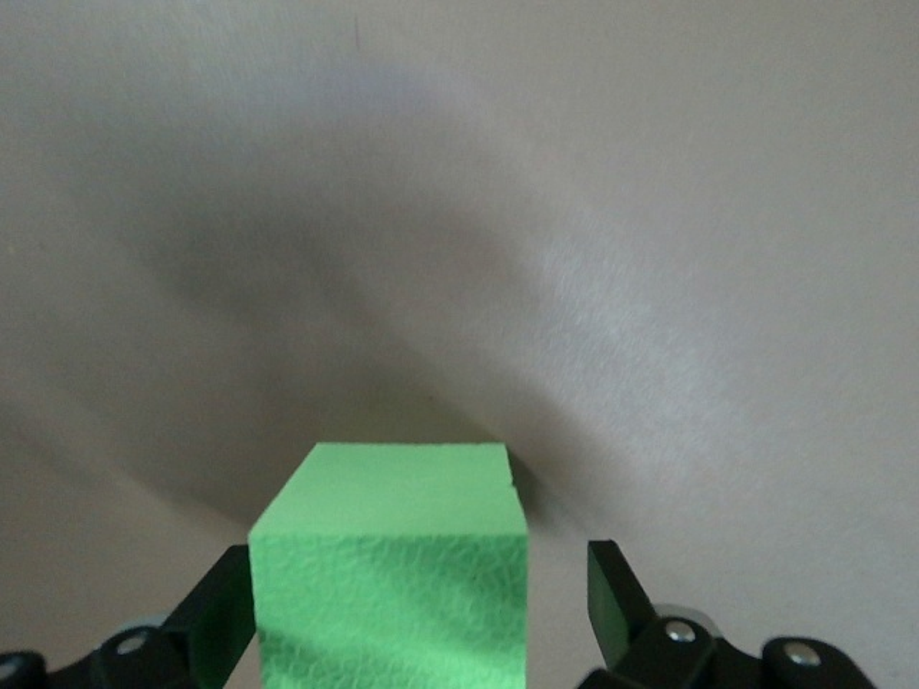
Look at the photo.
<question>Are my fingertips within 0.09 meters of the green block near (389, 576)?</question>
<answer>Yes.</answer>
